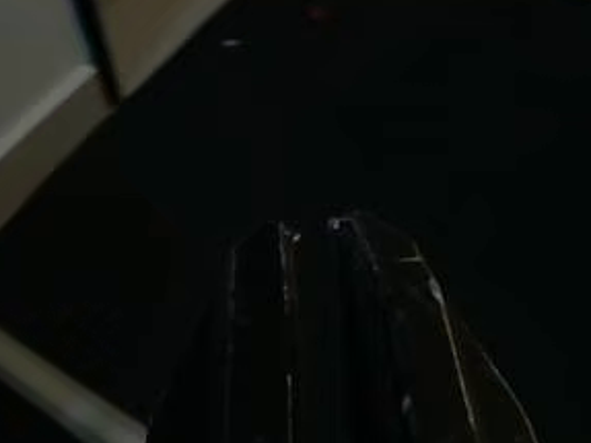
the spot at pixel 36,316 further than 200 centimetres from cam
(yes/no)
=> No
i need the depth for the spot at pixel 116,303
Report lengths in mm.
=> ~899 millimetres
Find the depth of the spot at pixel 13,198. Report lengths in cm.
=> ~95.1 centimetres
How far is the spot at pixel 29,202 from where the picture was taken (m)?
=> ~0.973 metres
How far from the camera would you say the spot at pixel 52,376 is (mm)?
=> ~859 millimetres
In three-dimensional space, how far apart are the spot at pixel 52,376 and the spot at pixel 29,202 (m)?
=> ~0.220 metres
